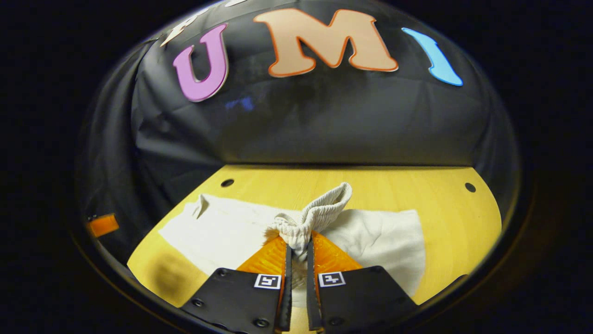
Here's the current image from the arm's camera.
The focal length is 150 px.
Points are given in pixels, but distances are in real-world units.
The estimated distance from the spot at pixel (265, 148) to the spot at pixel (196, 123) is 30 centimeters.
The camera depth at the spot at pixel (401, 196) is 30 centimeters.
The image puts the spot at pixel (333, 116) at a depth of 35 centimeters.
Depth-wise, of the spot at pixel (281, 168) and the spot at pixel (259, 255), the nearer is the spot at pixel (259, 255).
